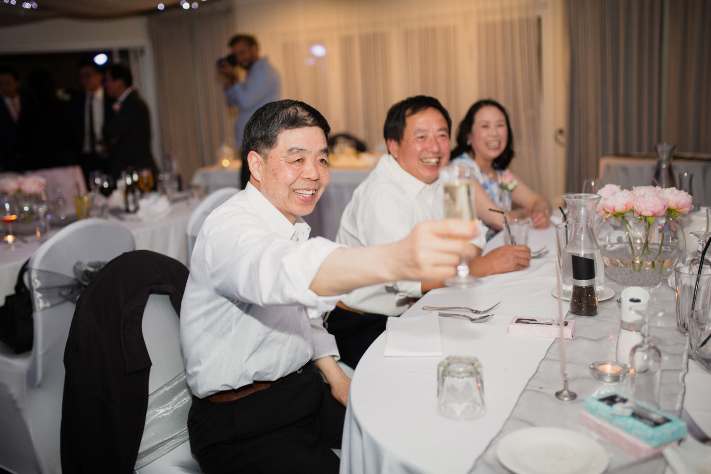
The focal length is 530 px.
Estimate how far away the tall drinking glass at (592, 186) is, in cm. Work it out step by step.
Opposite edges: (582, 186), (602, 186)
True size: about 9.0 cm
Apparent size = 602 - 582 = 20 px
Distance from the camera = focal length * true size / apparent size = 530 * 9.0 / 20 = 238.5 cm
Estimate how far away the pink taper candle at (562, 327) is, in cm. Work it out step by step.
Opposite edges: (558, 264), (564, 380)
True size: about 22.7 cm
Apparent size = sqrt((564 - 558)^2 + (380 - 264)^2) = 116 px
Distance from the camera = focal length * true size / apparent size = 530 * 22.7 / 116 = 103.7 cm
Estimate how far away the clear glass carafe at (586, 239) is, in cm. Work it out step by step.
Opposite edges: (598, 195), (598, 299)
True size: about 29.3 cm
Apparent size = 299 - 195 = 104 px
Distance from the camera = focal length * true size / apparent size = 530 * 29.3 / 104 = 149.3 cm
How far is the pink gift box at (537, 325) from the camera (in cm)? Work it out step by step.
Opposite edges: (508, 325), (574, 330)
True size: about 16.6 cm
Apparent size = sqrt((574 - 508)^2 + (330 - 325)^2) = 66 px
Distance from the camera = focal length * true size / apparent size = 530 * 16.6 / 66 = 133.3 cm
